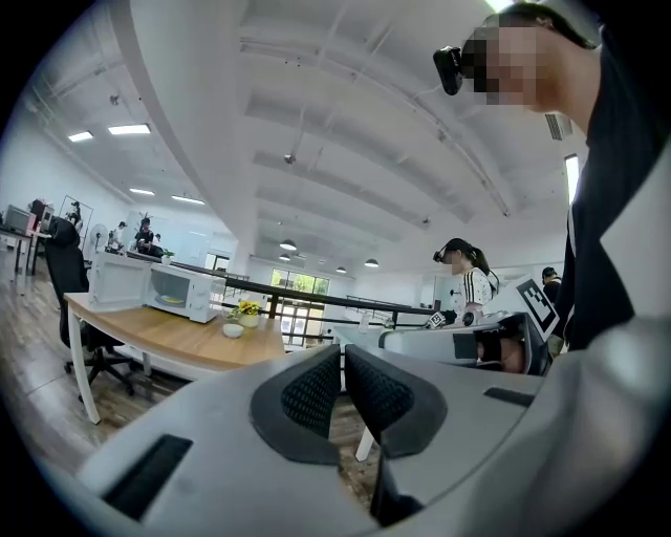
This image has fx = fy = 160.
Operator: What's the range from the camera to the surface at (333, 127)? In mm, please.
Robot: Roughly 2090 mm from the viewpoint.
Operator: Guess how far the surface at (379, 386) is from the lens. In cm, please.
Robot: 7.0 cm from the camera.
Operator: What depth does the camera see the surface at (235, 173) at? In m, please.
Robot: Roughly 2.540 m.
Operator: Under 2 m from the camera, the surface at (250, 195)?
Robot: No
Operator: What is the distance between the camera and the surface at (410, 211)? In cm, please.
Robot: Approximately 419.1 cm.
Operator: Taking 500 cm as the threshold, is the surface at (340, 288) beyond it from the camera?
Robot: Yes
